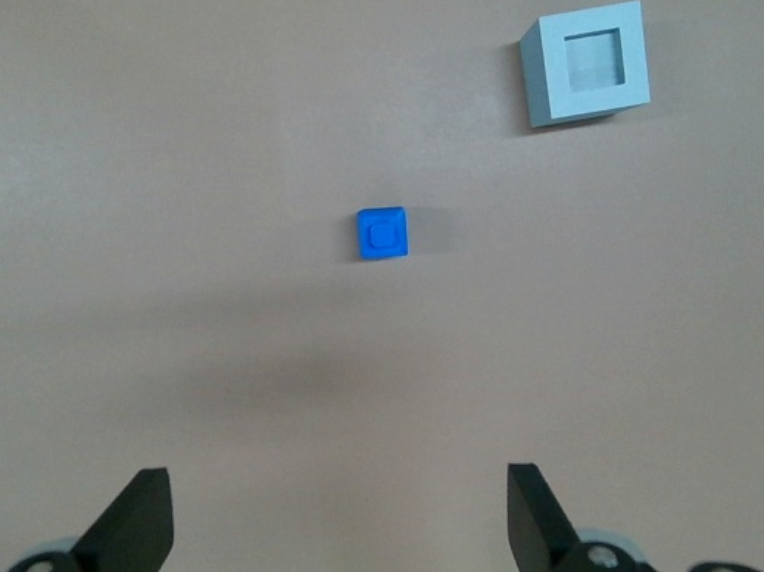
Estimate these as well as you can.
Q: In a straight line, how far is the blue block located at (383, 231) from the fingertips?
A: approx. 0.392 metres
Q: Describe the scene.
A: Two box-shaped objects rest on a plain, greyish-beige surface, one bright and one pale. Dark gripper fingers reach in from the bottom edge, and soft shadows fall across the surface.
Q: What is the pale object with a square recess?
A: It is a light blue cube-like block with a square hollow in its face.
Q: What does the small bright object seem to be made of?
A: Probably plastic
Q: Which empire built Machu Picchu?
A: The Inca Empire
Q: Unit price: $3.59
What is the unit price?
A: $3.59
